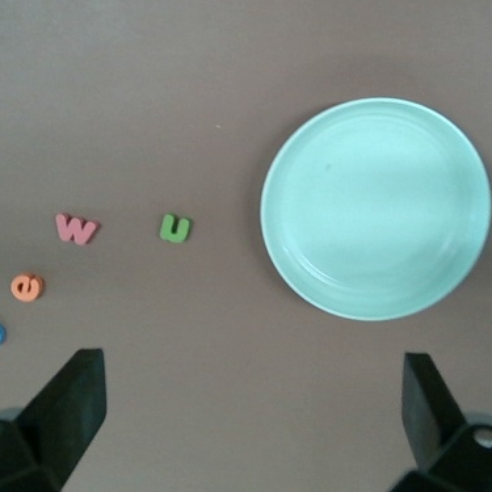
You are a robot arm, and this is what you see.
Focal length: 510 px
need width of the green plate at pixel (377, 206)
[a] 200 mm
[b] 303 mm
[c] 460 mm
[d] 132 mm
a
